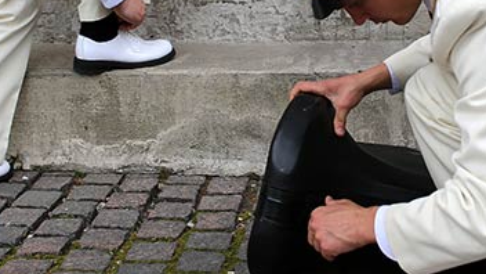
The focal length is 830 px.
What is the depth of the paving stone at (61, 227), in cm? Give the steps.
Opposite edges: (38, 227), (82, 227)
Real size ≈ 15.6 cm
Size in the image = 82 - 38 = 44 px
Distance from the camera = focal length · real size / size in the image = 830 · 15.6 / 44 = 294.3 cm
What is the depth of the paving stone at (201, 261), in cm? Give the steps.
Opposite edges: (178, 261), (223, 262)
Real size ≈ 14.4 cm
Size in the image = √((223 - 178)² + (262 - 261)²) = 45 px
Distance from the camera = focal length · real size / size in the image = 830 · 14.4 / 45 = 265.6 cm
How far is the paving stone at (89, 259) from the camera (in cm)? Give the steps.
Opposite edges: (64, 259), (110, 261)
Real size ≈ 14.9 cm
Size in the image = √((110 - 64)² + (261 - 259)²) = 46 px
Distance from the camera = focal length · real size / size in the image = 830 · 14.9 / 46 = 268.8 cm
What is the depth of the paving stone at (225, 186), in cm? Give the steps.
Opposite edges: (207, 185), (247, 185)
Real size ≈ 16.3 cm
Size in the image = 247 - 207 = 40 px
Distance from the camera = focal length · real size / size in the image = 830 · 16.3 / 40 = 338.2 cm
